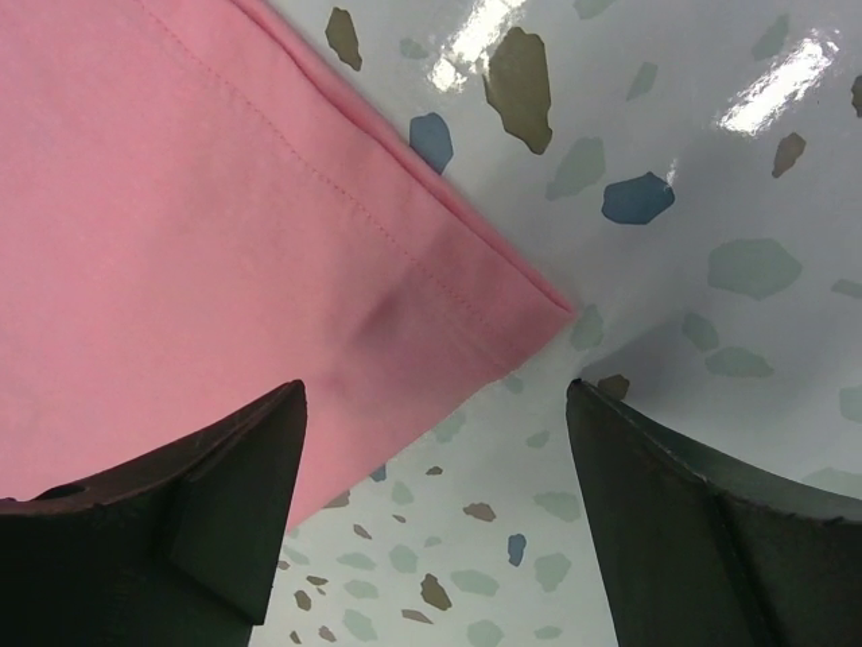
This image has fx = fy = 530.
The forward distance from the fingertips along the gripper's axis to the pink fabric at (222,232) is 1.7 inches.
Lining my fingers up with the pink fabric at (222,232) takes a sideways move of 2.5 inches to the left.
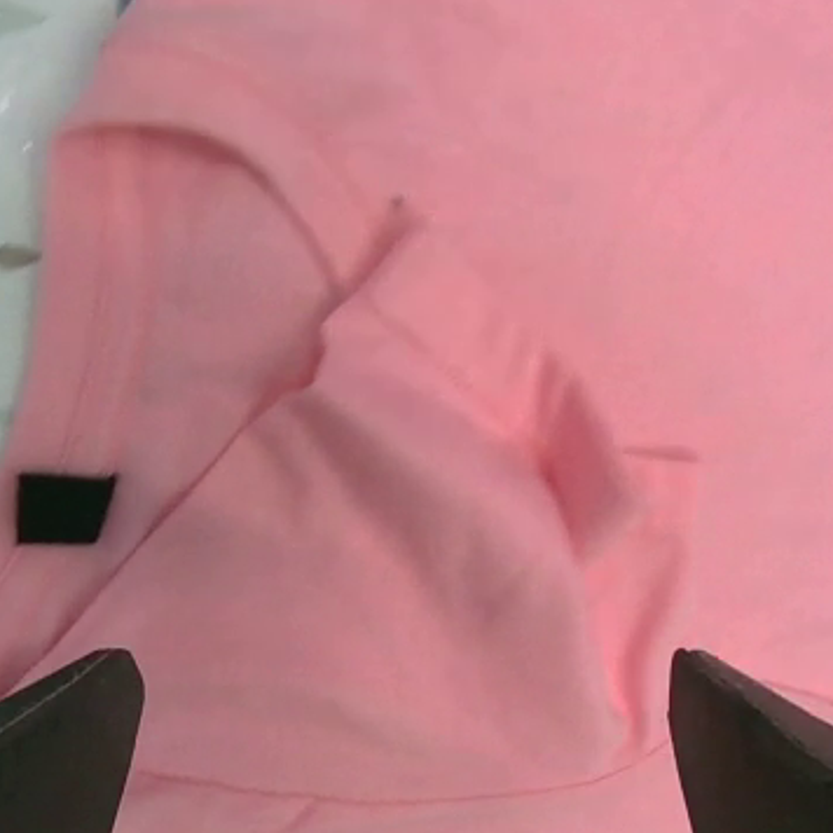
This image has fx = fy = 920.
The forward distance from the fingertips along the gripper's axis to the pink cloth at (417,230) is 4.7 inches.
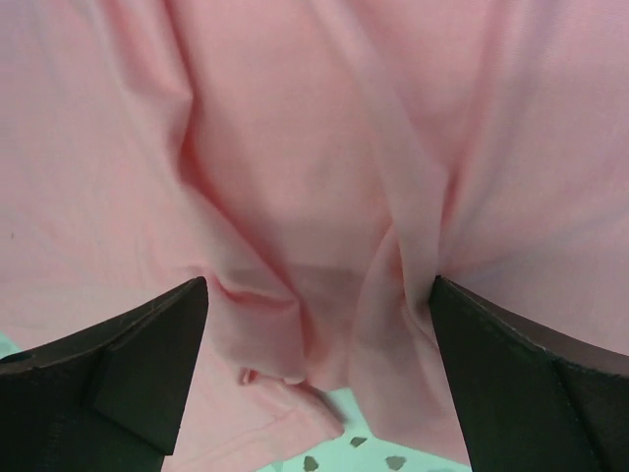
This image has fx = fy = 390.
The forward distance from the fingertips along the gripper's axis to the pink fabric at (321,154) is 1.4 inches.
